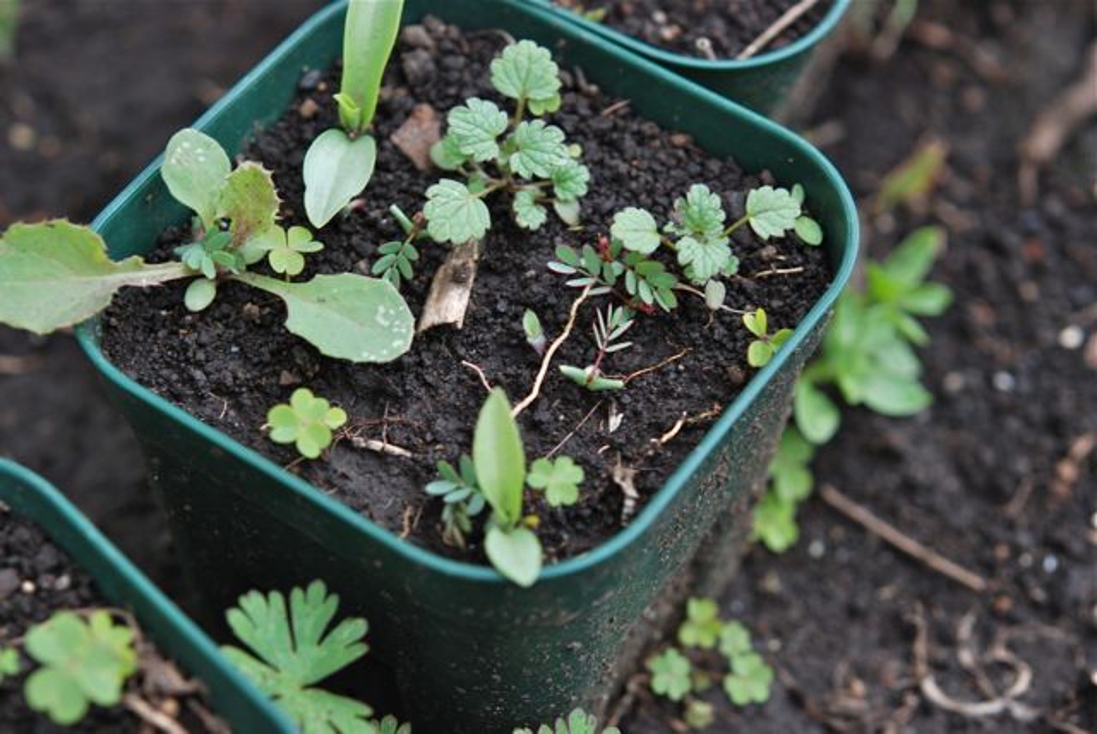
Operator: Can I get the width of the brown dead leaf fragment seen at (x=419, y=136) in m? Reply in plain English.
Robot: The brown dead leaf fragment seen at (x=419, y=136) has a width of 0.007 m.
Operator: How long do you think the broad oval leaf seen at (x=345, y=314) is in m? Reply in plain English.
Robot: The estimated length of the broad oval leaf seen at (x=345, y=314) is 0.028 m.
